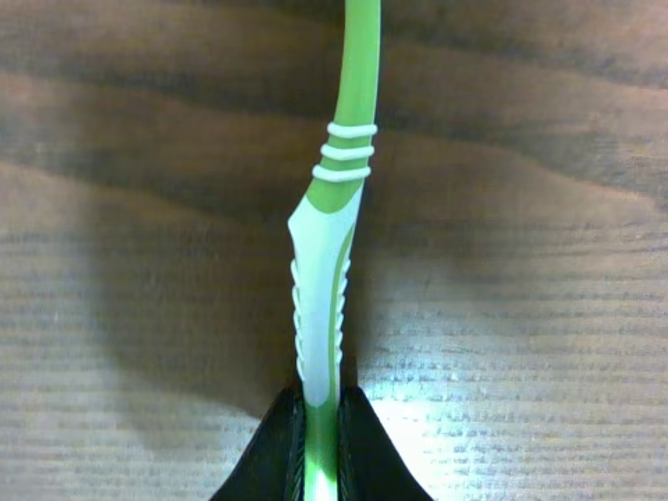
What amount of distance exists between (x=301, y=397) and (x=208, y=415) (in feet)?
0.07

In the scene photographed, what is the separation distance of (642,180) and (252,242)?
0.247 feet

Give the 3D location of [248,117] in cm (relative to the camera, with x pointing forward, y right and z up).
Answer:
(7.9, -1.5, 2.4)

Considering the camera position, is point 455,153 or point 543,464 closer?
point 455,153

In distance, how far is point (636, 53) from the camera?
82 millimetres

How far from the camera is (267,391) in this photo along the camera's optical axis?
0.10 metres

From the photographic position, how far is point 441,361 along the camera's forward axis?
0.316 ft

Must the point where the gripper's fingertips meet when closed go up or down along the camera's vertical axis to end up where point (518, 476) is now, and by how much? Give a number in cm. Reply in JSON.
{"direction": "down", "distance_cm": 1.9}

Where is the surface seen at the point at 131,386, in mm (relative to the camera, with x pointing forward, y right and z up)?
(92, -42, -28)

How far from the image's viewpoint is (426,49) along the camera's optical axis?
7.9 cm

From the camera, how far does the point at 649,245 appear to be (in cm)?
9.3

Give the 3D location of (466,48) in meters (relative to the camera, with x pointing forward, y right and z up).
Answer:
(0.079, 0.023, 0.035)

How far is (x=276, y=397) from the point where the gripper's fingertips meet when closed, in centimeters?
0.7

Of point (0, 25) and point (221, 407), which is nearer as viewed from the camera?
point (0, 25)

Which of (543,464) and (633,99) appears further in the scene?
(543,464)

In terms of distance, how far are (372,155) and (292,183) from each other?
0.050ft

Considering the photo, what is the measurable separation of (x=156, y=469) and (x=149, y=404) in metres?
0.02

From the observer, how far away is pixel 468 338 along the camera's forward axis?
0.312ft

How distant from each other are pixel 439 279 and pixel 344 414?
3.2 centimetres

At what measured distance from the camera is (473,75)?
8.1 centimetres

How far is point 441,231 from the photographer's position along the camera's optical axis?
88 mm

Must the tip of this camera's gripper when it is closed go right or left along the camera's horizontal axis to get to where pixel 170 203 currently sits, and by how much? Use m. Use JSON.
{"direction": "left", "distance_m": 0.024}

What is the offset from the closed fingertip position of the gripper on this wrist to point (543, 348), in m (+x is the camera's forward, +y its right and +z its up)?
(0.002, 0.050, 0.013)

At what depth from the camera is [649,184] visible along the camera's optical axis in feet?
0.29

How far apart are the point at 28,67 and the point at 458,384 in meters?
0.10
